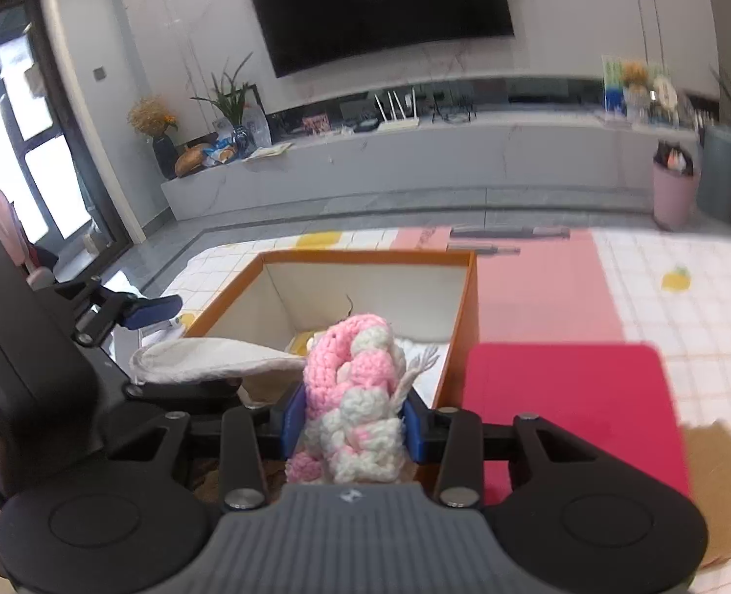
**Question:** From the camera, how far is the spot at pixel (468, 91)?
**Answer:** 151.5 centimetres

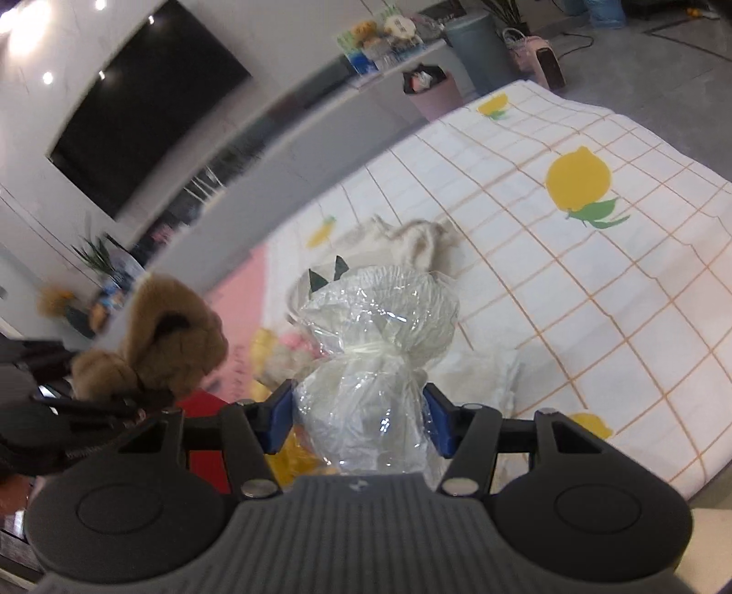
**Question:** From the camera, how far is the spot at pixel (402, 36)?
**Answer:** 128.0 centimetres

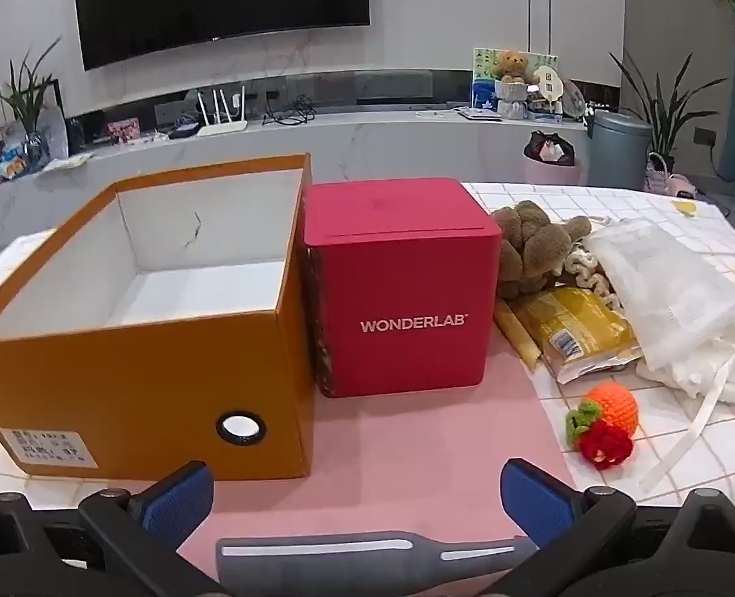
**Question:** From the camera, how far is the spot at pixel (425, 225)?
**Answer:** 30.7 centimetres

